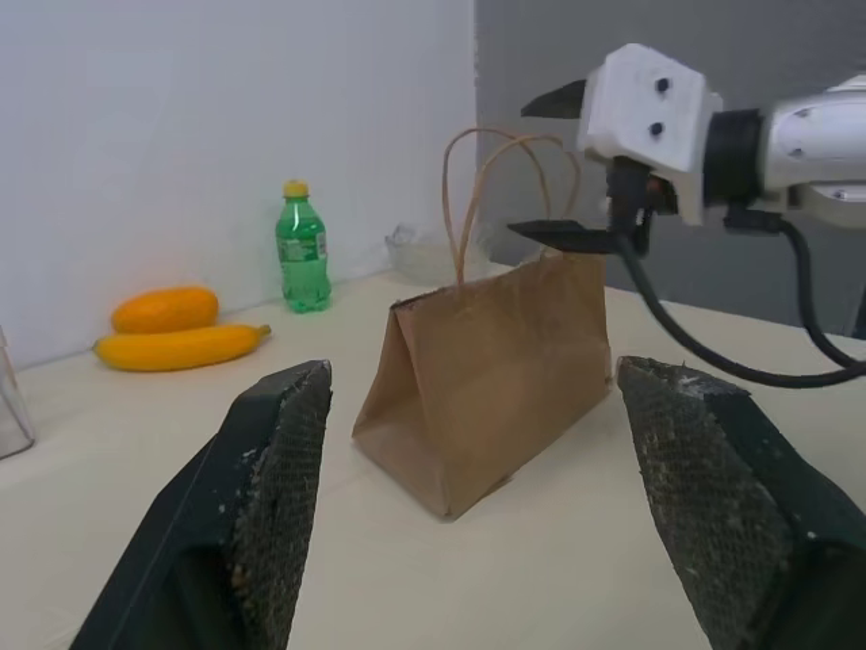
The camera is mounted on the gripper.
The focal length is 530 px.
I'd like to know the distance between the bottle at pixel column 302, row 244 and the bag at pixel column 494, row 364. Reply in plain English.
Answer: approx 0.390 metres
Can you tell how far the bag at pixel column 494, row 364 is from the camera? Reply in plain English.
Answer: I'd estimate 0.337 metres.
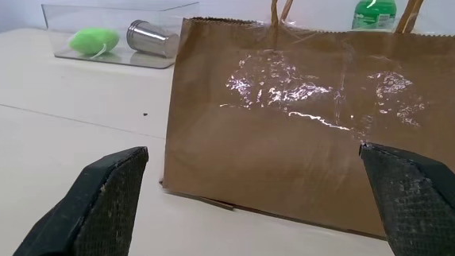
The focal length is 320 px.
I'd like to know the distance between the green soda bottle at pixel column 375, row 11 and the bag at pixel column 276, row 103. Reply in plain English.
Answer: approx 0.379 metres
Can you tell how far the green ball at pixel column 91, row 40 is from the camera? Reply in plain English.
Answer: I'd estimate 0.582 metres.
